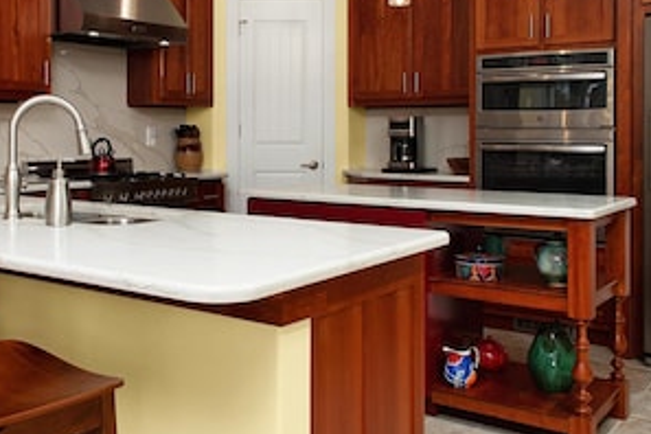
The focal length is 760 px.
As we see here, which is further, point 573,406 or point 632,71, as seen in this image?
point 632,71

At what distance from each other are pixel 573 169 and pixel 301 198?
1.86m

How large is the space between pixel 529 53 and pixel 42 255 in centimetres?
375

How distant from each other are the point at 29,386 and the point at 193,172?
13.5ft

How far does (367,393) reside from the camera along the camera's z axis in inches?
73.2

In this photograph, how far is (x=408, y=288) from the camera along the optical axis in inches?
79.5

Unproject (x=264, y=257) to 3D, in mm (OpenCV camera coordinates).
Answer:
(-127, 80, 1526)

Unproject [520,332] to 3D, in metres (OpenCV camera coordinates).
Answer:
(1.09, 0.65, 4.75)

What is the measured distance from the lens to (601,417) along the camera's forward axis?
317 cm

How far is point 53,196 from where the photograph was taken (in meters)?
1.95

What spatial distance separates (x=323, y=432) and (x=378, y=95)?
13.3 ft

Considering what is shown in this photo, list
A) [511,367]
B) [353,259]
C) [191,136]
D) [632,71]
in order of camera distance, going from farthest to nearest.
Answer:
[191,136] > [632,71] > [511,367] > [353,259]

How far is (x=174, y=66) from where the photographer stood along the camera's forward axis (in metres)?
5.01

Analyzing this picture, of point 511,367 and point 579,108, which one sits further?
point 579,108

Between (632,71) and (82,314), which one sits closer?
(82,314)

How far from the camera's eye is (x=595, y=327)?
4.43 metres

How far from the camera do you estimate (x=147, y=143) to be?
205 inches

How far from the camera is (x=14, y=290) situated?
191 cm

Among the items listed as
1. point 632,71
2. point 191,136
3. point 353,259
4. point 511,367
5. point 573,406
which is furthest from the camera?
point 191,136

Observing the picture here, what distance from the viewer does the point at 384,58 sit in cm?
543

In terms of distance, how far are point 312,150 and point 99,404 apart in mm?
4225

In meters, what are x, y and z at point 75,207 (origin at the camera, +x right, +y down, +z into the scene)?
(-0.85, -0.03, 2.48)

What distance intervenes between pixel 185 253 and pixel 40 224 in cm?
68
